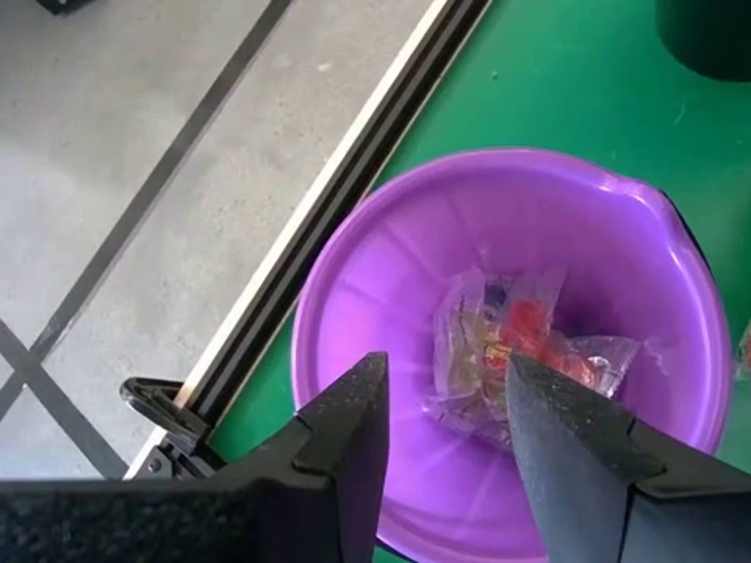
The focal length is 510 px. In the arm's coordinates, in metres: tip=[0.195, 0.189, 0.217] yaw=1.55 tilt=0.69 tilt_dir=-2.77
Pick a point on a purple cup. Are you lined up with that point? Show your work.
Purple cup: pixel (501, 210)
Going straight down, the gripper lands at: (530, 413)
Gap right in the picture ≈ 0.000 m
Gap up in the picture ≈ 0.088 m
Picture right, in the arm's axes = (cos(yaw), sin(yaw)) = (cos(1.55), sin(1.55)) = (0.021, 1.000)
Picture up, in the arm's axes = (-sin(yaw), cos(yaw)) = (-1.000, 0.021)
Move = gap right · picture right + gap up · picture up = 0.000 · (0.021, 1.000) + 0.088 · (-1.000, 0.021) = (-0.088, 0.002) m
Target = tip + move = (0.195, 0.189) + (-0.088, 0.002) = (0.107, 0.191) m
Distance to move = √((-0.088)² + 0.002²) = 0.088 m
Lined up (within 0.02 m)? 0.088 ≥ 0.02, so no
